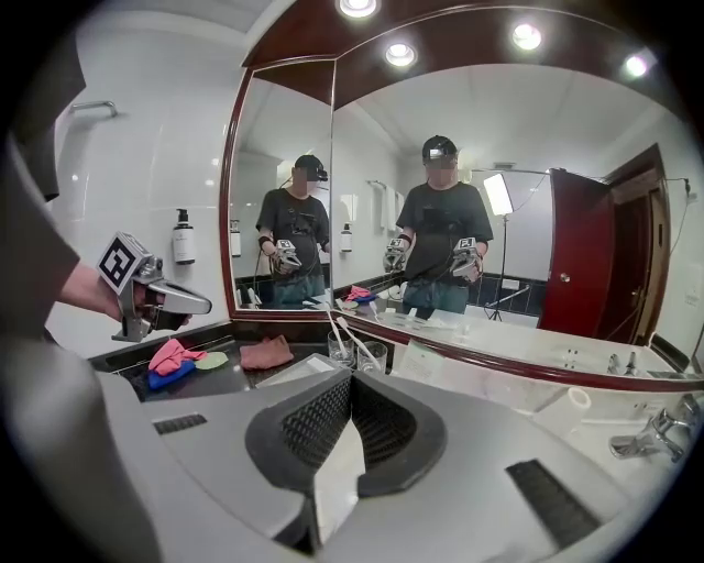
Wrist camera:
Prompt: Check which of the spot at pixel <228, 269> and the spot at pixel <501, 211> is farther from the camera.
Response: The spot at pixel <501, 211>

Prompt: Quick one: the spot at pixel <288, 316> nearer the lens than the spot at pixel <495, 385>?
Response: No

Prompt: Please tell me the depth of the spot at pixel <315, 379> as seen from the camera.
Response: 3.5 in

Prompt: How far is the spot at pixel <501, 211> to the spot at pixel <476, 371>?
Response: 76.7 in

